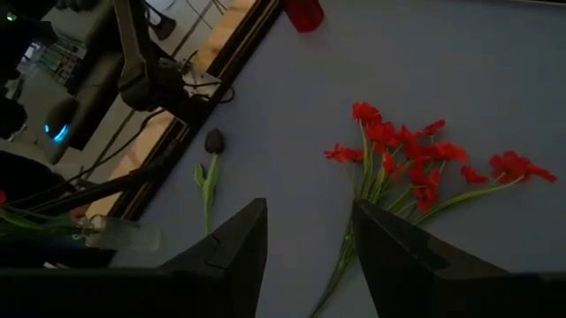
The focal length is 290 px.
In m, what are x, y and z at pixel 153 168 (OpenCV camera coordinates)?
(-0.263, 0.016, 0.569)

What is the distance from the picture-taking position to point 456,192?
0.321 meters

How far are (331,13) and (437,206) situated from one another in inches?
15.34

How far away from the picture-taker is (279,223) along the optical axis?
1.376 feet

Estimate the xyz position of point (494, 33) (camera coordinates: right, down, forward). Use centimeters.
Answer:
(26.9, -16.4, 36.5)

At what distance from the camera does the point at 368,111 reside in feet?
1.249

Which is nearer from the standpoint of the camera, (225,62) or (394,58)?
(394,58)

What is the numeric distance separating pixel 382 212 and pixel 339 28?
48.1cm

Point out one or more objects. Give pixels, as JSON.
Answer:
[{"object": "clear vase", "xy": [122, 235]}]

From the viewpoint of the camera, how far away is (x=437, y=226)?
320mm

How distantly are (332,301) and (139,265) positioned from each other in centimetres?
38.0

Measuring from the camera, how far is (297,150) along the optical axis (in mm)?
450

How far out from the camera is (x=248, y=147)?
50.2 cm

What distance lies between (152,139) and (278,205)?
15.05 inches

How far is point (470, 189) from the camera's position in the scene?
0.314 meters

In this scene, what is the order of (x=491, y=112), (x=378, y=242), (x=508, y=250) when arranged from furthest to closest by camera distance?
(x=491, y=112) → (x=508, y=250) → (x=378, y=242)

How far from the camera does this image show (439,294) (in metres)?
0.056

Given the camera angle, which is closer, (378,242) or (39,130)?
(378,242)
